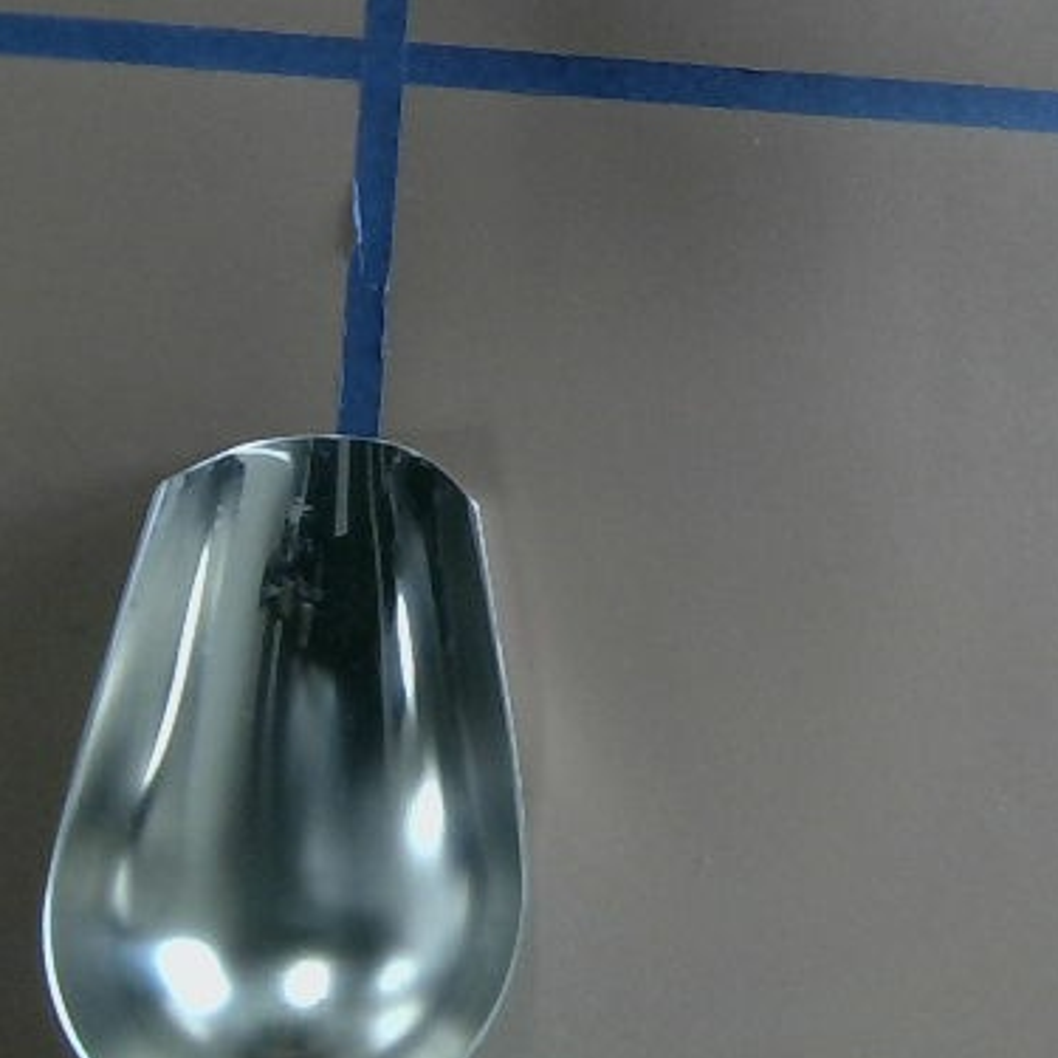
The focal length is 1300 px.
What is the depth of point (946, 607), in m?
0.319
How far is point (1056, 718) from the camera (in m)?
0.321
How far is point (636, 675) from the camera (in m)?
0.315
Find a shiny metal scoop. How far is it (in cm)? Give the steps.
Position in the image: (283, 912)
Endpoints: (71, 781), (517, 781)
Apparent size = 517 - 71 = 446 px
Real size ≈ 9.4 cm
Distance = focal length * real size / apparent size = 1300 * 9.4 / 446 = 27.4 cm
